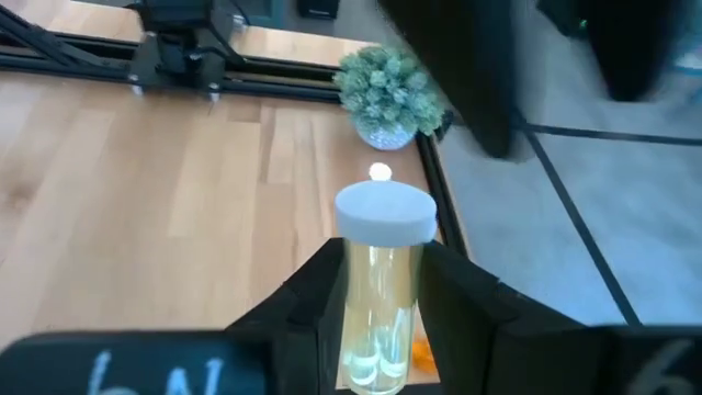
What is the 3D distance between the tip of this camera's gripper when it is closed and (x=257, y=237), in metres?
0.329

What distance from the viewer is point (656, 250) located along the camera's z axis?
5.471 feet

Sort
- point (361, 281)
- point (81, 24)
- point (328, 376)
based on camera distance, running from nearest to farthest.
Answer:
point (328, 376) < point (361, 281) < point (81, 24)

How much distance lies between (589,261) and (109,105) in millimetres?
1793

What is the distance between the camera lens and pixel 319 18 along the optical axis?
214.6 centimetres

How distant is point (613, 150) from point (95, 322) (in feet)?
8.451

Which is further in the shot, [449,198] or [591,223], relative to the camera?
[591,223]

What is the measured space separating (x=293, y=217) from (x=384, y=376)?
34.5 cm

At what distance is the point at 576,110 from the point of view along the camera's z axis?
2.279 metres

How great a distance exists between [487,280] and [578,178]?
2.157m

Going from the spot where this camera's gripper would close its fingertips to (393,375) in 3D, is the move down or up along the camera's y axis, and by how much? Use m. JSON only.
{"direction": "down", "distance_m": 0.036}

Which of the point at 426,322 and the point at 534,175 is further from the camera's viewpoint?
the point at 534,175

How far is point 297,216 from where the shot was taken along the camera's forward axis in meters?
0.442

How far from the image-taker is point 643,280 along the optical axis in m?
1.538

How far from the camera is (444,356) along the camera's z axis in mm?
86

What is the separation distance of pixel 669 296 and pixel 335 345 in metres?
2.044

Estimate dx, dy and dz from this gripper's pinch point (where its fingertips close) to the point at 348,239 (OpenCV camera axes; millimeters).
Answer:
(-11, -7, -15)

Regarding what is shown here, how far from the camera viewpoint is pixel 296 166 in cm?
48.8

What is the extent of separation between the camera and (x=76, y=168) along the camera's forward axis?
1.364 feet

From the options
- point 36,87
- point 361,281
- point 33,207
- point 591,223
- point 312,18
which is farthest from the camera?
point 312,18

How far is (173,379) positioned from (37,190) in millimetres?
490

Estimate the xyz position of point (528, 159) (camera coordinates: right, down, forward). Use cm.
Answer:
(95.4, -19.3, 188.2)

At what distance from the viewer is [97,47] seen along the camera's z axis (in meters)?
0.514

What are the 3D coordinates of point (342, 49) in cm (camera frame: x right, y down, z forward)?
(-1.4, -27.3, 65.9)

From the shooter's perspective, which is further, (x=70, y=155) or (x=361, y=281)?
(x=70, y=155)

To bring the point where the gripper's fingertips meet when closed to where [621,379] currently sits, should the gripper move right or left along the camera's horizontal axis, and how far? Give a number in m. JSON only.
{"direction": "right", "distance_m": 0.018}

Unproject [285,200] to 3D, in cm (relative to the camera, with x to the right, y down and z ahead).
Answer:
(-8.3, 0.6, 45.2)
